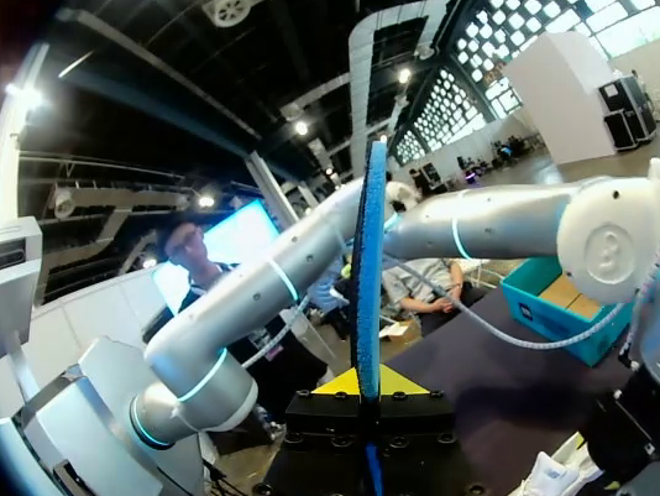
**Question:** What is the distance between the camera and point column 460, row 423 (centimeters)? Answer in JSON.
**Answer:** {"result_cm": 44.9}

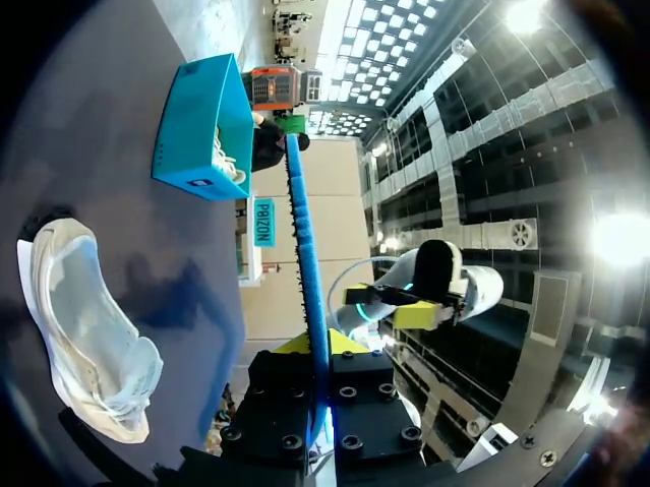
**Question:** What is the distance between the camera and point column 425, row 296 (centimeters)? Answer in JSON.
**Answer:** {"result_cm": 26.9}

